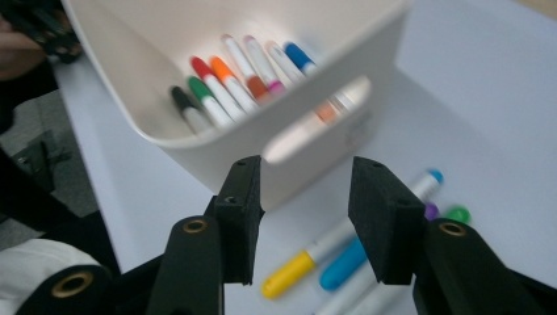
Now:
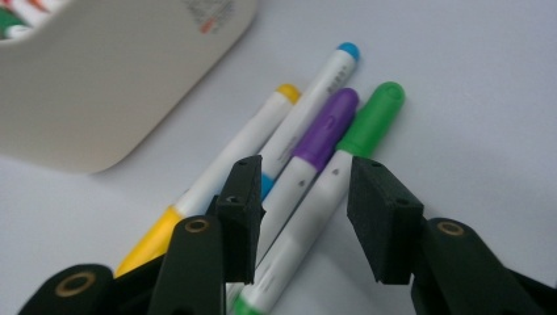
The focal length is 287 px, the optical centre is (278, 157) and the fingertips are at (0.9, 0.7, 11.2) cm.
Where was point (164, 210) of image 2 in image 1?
[298, 252]
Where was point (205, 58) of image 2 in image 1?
[338, 156]
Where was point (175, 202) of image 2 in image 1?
[308, 249]
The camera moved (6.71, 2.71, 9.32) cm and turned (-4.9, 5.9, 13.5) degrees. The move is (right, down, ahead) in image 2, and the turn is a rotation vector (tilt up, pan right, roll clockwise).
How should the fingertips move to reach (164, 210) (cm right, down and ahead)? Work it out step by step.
Match in image 1: (298, 252)
Lens distortion: small
With the camera's turn undone = (298, 252) rotated by (4.9, -5.9, -13.5) degrees = (287, 222)
Parallax in x = 287 − 164 = 123 px
Pixels from centre = 287 − 278 = 9 px
Depth = (focal length × move right − pixels from centre × move ahead) ÷ parallax = (287 × 6.71 − 9 × 9.32) ÷ 123 = (1925.77 − 83.88) ÷ 123 = 1841.89 ÷ 123 = 15.0 cm
Right of the camera = (x − centre x) × depth ÷ focal length = (164 − 278) × 15.0 ÷ 287 = -6.0 cm
Down from the camera = (y − centre y) × depth ÷ focal length = (210 − 157) × 15.0 ÷ 287 = 2.8 cm
Offset = (right, down, depth) − fingertips = (-6.0, 2.8, 15.0) − (0.9, 0.7, 11.2) = (-6.9, 2.1, 3.8) cm
Between the fingers? no
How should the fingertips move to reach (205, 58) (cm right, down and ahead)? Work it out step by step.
Match in image 1: (338, 156)
Lens distortion: small
With the camera's turn undone = (338, 156) rotated by (4.9, -5.9, -13.5) degrees = (303, 121)
Parallax in x = 303 − 205 = 98 px
Pixels from centre = 303 − 278 = 25 px
Depth = (focal length × move right − pixels from centre × move ahead) ÷ parallax = (287 × 6.71 − 25 × 9.32) ÷ 98 = (1925.77 − 233) ÷ 98 = 1692.77 ÷ 98 = 17.3 cm
Right of the camera = (x − centre x) × depth ÷ focal length = (205 − 278) × 17.3 ÷ 287 = -4.4 cm
Down from the camera = (y − centre y) × depth ÷ focal length = (58 − 157) × 17.3 ÷ 287 = -6.0 cm
Offset = (right, down, depth) − fingertips = (-4.4, -6.0, 17.3) − (0.9, 0.7, 11.2) = (-5.3, -6.7, 6.1) cm
Between the fingers? no
